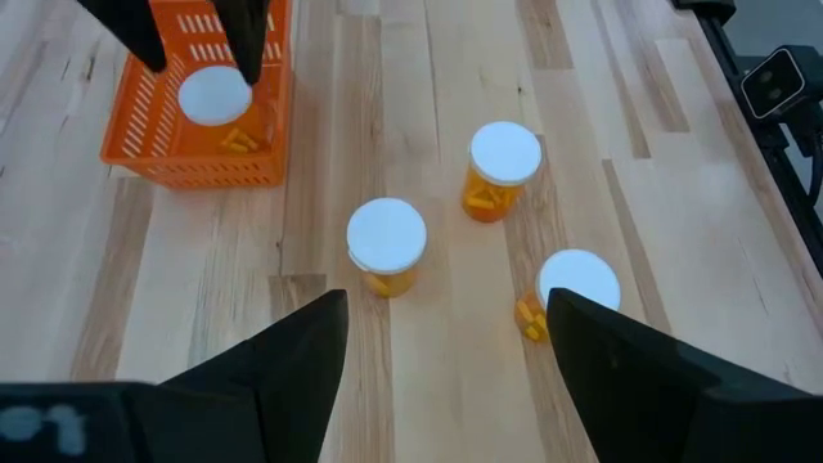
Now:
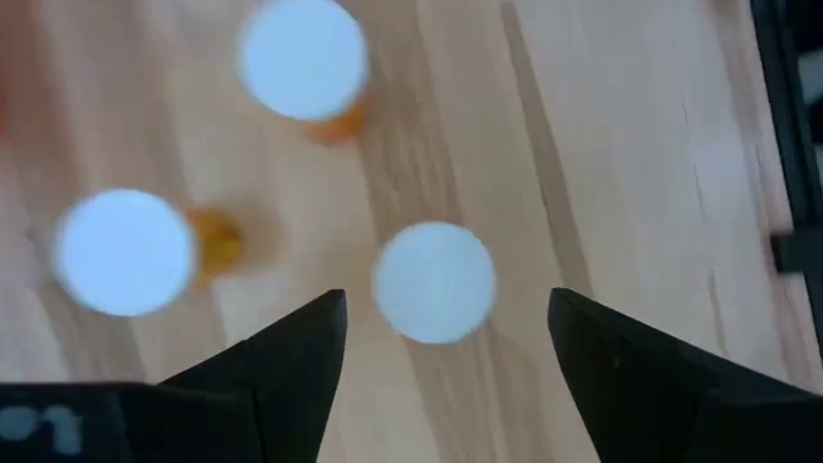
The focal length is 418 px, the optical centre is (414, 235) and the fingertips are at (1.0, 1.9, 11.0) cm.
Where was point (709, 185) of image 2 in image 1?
[770, 300]
